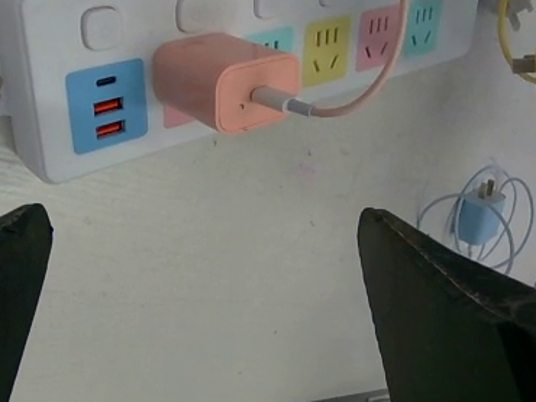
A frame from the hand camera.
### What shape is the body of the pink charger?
A block with rounded edges

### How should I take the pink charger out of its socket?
Grip its body, not the cable, and pull straight out

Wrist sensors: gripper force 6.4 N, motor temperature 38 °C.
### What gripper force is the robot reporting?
The gripper force is 6.4 N.

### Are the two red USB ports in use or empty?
Empty

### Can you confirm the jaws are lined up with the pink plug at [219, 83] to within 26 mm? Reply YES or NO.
YES

